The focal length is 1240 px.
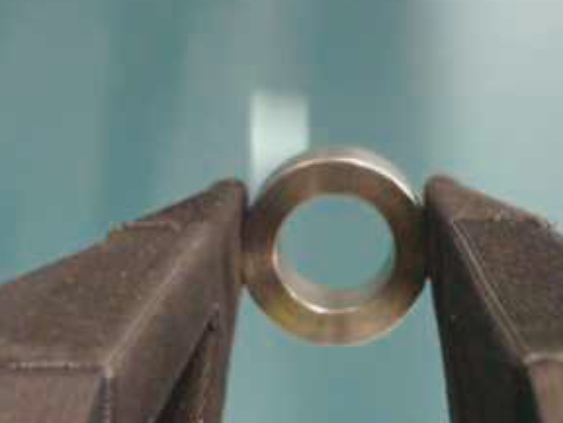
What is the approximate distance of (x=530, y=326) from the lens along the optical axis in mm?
92

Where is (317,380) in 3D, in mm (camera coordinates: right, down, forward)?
(8, 35, 259)

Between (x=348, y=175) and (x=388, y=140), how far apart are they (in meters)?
0.118

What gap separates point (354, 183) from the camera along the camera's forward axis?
160mm

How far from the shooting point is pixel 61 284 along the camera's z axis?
0.351 ft

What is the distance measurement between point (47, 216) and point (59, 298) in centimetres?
17.3

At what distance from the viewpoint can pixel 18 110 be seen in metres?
0.281

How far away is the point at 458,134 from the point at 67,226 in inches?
3.46

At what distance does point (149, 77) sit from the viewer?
0.927ft

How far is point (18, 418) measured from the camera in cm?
8.0

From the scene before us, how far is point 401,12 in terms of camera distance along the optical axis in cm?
28.6

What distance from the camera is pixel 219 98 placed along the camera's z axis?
0.920 ft

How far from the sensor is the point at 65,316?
0.319 ft

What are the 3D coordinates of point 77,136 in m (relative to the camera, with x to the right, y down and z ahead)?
(-0.045, -0.017, 0.279)

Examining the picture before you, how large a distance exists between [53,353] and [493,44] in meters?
0.210

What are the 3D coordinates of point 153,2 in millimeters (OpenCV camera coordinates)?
(-30, -48, 288)
